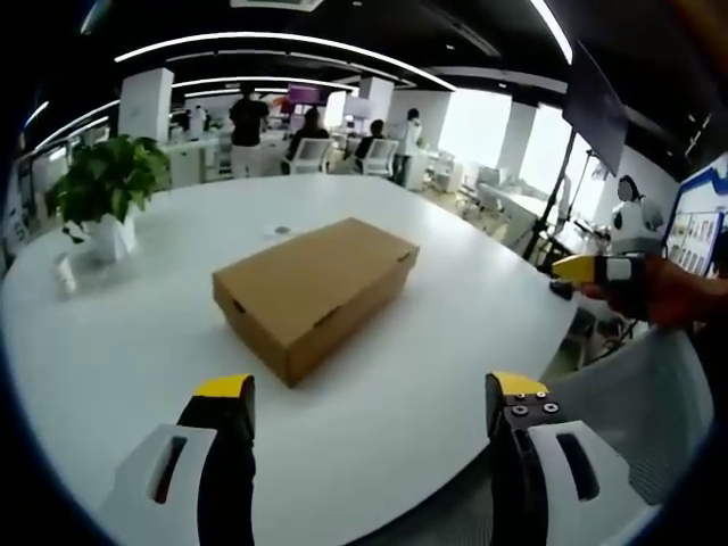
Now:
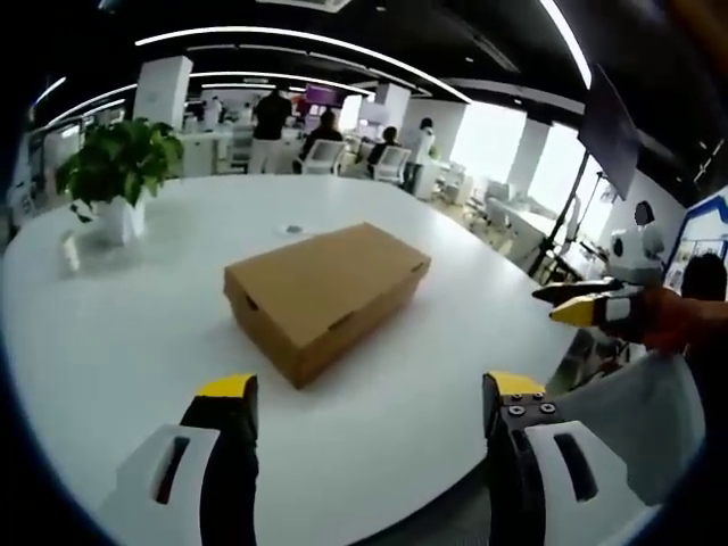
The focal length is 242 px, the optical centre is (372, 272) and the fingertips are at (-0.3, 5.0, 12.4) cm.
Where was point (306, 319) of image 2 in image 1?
[291, 318]
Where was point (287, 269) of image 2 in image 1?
[272, 269]
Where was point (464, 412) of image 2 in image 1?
[462, 403]
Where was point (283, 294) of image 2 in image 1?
[269, 294]
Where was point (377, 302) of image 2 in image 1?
[360, 295]
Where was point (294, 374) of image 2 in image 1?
[286, 373]
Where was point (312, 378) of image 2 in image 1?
[303, 376]
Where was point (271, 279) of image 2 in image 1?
[256, 281]
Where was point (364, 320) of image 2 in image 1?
[350, 315]
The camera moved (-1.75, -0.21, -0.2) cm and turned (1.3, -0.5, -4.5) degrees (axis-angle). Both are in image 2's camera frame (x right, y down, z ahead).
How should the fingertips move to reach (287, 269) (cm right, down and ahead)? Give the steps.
Match in image 1: (272, 269)
Lens distortion: too large to triangulate
Depth by eye: about 29.7 cm
Right of the camera: about -10.9 cm
Down from the camera: about -0.5 cm
Offset = (right, down, depth) - fingertips = (-10.9, -0.5, 29.7) - (-0.3, 5.0, 12.4) = (-10.6, -5.5, 17.3) cm
Is that point where the fingertips would close? no
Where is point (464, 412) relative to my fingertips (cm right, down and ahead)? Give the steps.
Match in image 1: (462, 403)
Lens distortion: too large to triangulate
Depth by eye: about 27.1 cm
Right of the camera: about 12.5 cm
Down from the camera: about 18.9 cm
Offset = (right, down, depth) - fingertips = (12.5, 18.9, 27.1) - (-0.3, 5.0, 12.4) = (12.8, 13.9, 14.7) cm
Is that point where the fingertips would close? no
